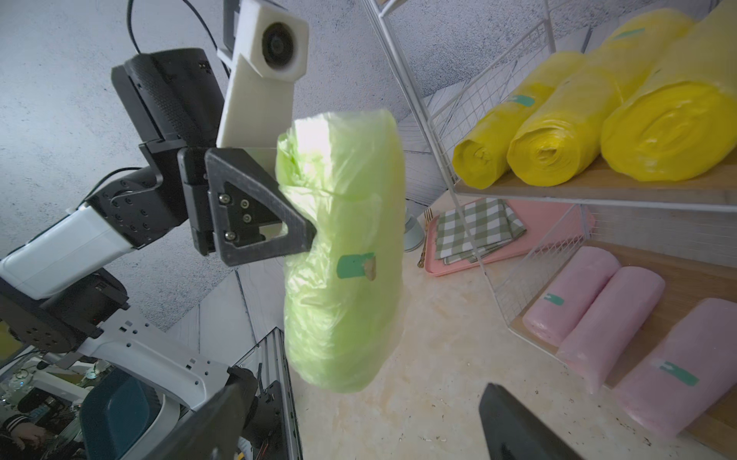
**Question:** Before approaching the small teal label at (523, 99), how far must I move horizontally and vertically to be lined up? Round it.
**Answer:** Right: 13 centimeters, up: 9 centimeters

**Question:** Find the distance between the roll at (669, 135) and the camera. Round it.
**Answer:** 13 centimeters

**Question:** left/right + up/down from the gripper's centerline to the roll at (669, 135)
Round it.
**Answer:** Right: 15 centimeters, up: 8 centimeters

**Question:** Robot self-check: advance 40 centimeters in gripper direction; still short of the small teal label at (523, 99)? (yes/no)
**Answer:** No

